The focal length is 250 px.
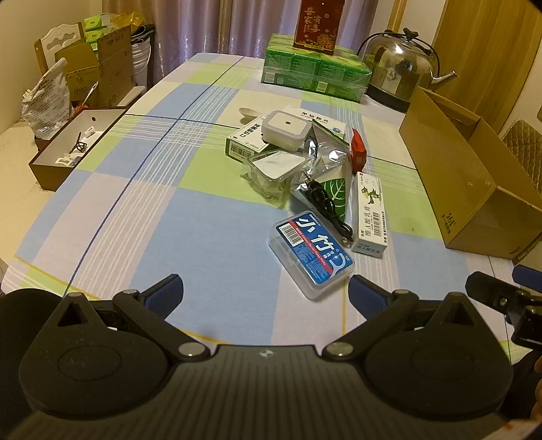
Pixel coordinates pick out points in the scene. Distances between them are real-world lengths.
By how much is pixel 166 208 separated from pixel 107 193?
0.094 metres

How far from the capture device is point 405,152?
465 mm

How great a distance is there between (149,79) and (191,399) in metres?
1.735

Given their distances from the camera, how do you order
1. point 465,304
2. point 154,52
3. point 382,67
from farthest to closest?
1. point 154,52
2. point 382,67
3. point 465,304

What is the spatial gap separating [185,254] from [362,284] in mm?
196

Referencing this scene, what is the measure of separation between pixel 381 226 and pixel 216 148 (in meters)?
0.264

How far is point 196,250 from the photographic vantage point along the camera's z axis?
0.264 metres

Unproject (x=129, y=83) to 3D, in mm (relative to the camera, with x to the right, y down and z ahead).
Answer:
(-797, -793, 1050)

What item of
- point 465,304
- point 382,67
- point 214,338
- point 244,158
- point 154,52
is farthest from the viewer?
point 154,52

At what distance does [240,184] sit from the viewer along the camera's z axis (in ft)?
1.087

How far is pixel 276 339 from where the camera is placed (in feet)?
0.738

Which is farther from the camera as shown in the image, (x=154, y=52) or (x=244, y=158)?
(x=154, y=52)

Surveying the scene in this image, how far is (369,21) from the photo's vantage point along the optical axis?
37.66 inches

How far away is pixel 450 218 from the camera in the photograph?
0.329m

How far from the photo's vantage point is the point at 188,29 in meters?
1.027

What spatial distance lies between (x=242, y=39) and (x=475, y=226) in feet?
4.796

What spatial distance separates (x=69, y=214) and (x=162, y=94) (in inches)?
13.59

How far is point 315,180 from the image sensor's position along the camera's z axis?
0.296m

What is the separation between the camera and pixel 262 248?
278 millimetres

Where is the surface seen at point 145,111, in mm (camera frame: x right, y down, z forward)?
(-256, -232, 416)

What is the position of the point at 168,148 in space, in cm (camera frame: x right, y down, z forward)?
(-16.8, -12.6, 36.0)

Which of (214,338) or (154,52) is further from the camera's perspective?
(154,52)

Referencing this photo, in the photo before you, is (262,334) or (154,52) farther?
(154,52)
